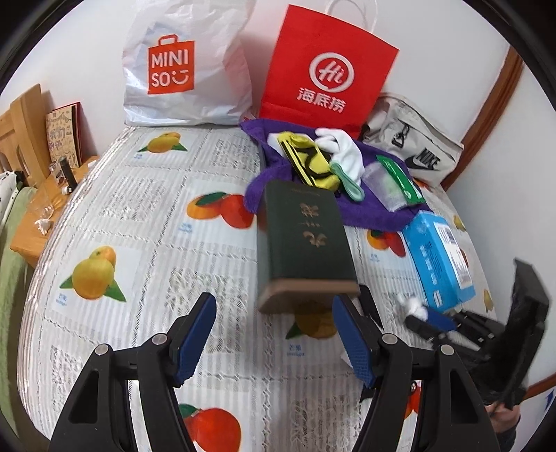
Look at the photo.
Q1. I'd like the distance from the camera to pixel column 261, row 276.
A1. 0.191 meters.

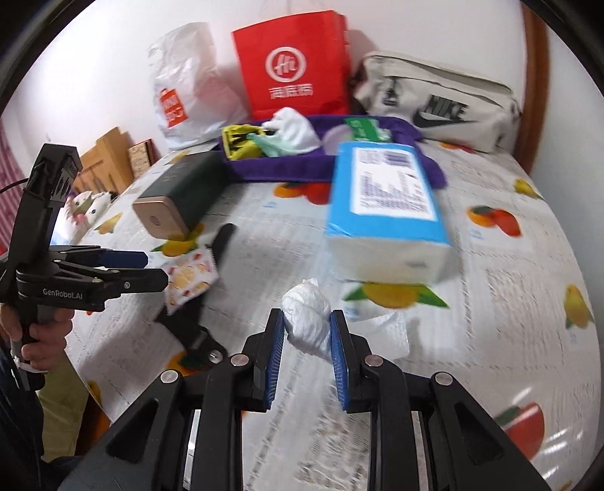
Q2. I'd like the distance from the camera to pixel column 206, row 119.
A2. 0.437 meters.

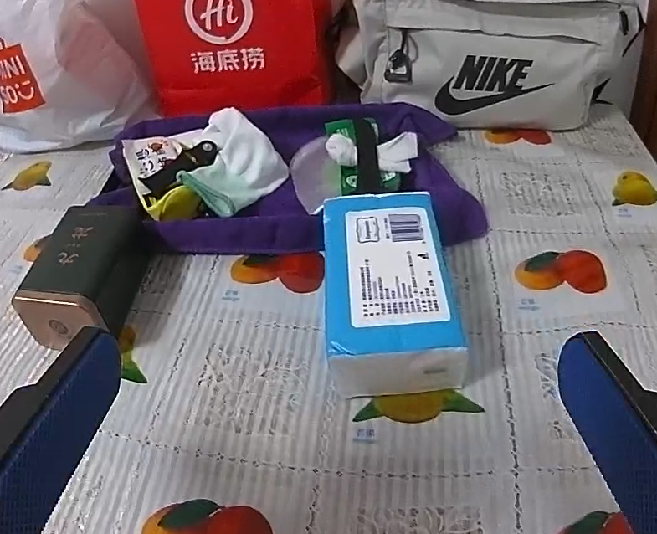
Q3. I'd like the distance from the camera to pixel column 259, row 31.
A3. 0.555 meters.

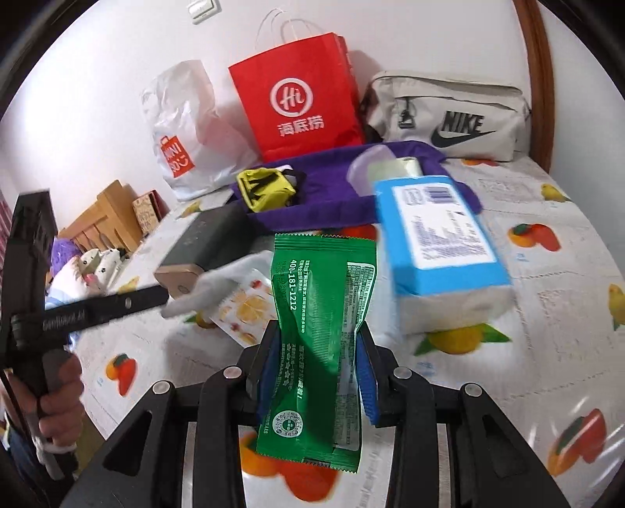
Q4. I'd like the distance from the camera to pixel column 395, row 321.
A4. 0.193 meters.

